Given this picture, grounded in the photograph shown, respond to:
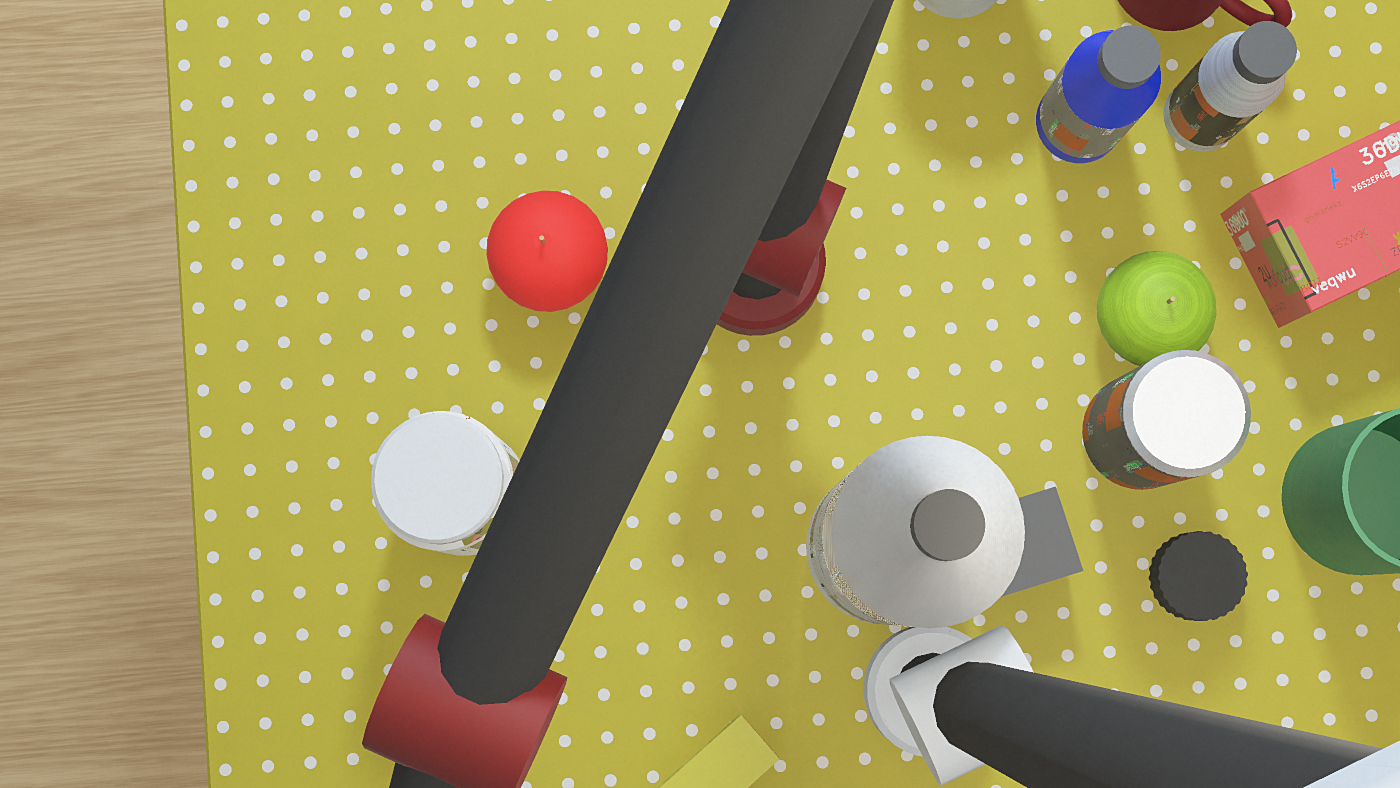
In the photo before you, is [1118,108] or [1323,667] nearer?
[1118,108]

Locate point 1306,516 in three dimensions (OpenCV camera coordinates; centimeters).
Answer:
(33.5, 6.8, 112.4)

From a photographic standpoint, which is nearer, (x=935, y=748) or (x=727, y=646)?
(x=935, y=748)

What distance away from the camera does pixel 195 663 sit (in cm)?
178.4

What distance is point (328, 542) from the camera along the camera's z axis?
1163 millimetres

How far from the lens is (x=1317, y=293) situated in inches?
43.77

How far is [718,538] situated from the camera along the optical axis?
1163 millimetres

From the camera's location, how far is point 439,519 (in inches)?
40.61

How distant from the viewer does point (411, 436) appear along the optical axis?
3.399 feet

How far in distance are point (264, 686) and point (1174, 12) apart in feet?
2.111

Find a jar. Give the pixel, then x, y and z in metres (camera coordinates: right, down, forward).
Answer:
[441, 481], at (-0.131, 0.044, 1.034)

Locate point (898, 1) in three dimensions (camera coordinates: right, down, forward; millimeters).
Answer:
(117, -231, 1196)

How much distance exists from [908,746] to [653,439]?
1.315ft

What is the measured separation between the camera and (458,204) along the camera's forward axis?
3.883 feet

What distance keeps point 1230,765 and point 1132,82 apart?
658mm

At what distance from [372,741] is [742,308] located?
399 mm

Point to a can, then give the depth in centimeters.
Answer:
(1167, 421), 104.8 centimeters

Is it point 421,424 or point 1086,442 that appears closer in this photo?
point 421,424

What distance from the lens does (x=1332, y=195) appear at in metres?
1.117
